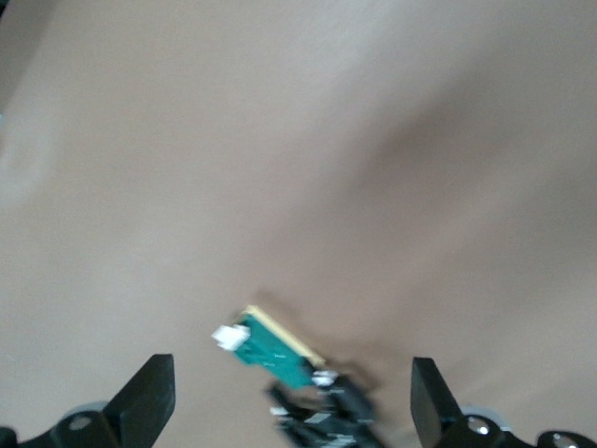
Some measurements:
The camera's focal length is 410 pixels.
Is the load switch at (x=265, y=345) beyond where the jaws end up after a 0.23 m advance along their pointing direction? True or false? true
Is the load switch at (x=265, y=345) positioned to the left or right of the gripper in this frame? Going by the photo, left.
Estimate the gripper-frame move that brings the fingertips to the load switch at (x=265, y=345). The gripper should go 0.055 m to the left, 0.127 m down and 0.305 m forward.
